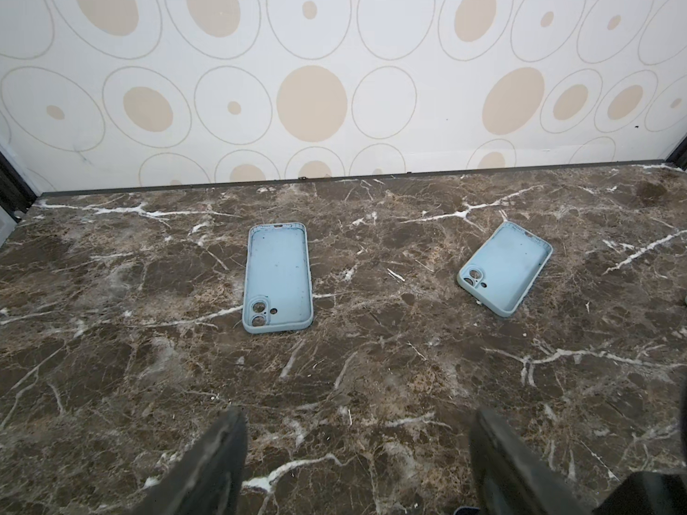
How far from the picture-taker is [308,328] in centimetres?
34.4

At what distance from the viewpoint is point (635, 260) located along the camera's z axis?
16.61 inches

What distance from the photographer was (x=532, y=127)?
0.543 meters

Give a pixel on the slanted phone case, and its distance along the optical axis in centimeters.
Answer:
(506,268), 40.1 centimeters

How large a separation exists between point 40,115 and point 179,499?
549mm

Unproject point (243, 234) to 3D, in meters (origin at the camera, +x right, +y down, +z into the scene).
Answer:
(-0.134, -0.029, 0.425)

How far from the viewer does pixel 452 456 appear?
10.69 inches

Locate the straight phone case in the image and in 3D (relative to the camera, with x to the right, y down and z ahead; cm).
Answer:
(277, 280), at (-7.8, 2.5, 37.8)

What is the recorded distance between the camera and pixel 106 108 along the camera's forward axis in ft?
1.392

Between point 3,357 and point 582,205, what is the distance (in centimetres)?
76.0

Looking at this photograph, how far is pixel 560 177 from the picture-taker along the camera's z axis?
1.776 feet

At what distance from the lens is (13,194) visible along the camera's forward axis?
1.497 ft

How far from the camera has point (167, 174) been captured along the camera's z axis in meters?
0.502

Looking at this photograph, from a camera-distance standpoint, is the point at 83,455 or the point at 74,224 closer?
the point at 83,455

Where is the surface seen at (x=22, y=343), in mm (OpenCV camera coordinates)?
(-316, 79, 324)

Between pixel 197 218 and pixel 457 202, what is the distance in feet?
1.271

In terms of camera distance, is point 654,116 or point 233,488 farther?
point 654,116

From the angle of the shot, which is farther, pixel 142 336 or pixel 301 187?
pixel 301 187

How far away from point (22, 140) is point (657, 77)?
98.1cm
